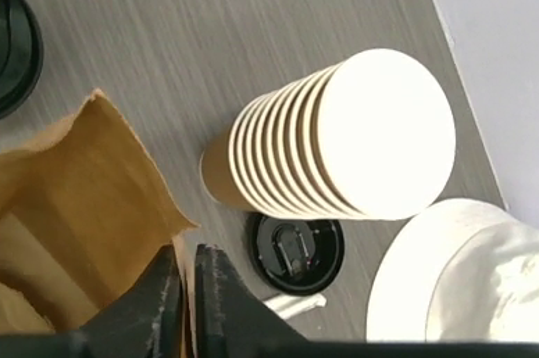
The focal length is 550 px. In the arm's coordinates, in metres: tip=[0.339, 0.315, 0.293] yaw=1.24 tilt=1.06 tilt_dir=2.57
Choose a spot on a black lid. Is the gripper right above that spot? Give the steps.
Black lid: pixel (295, 253)
Going straight down, the gripper lands at: (51, 268)
Error right in the image ≈ 0.204 m
Error up in the image ≈ 0.016 m
Image right, in the arm's axes = (cos(yaw), sin(yaw)) = (cos(1.24), sin(1.24)) = (0.325, 0.946)
Image up, in the arm's axes = (-sin(yaw), cos(yaw)) = (-0.946, 0.325)
Move = error right × image right + error up × image up = 0.204 × (0.325, 0.946) + 0.016 × (-0.946, 0.325) = (0.051, 0.198) m
Target = tip + move = (0.339, 0.315) + (0.051, 0.198) = (0.390, 0.513) m
Length of the move = √(0.051² + 0.198²) = 0.204 m
Lined up (within 0.02 m)? 0.204 ≥ 0.02, so no
